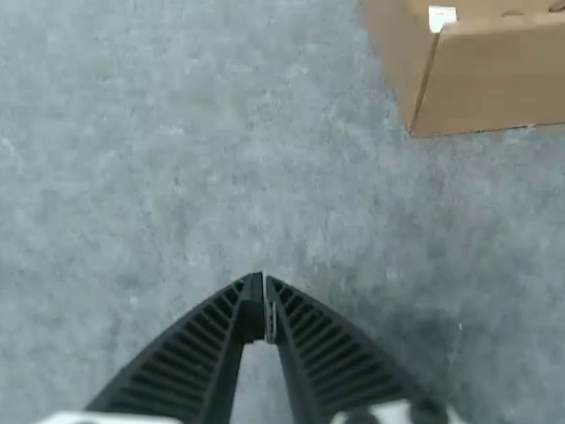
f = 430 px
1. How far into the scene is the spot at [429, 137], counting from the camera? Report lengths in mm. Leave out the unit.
239
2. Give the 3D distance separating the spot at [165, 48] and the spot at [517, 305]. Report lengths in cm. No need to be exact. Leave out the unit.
26
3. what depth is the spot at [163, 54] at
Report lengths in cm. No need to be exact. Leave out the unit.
29
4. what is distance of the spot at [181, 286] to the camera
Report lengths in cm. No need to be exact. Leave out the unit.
20
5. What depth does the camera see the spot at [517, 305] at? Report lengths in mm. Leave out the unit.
186
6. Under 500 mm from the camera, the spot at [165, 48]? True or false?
True
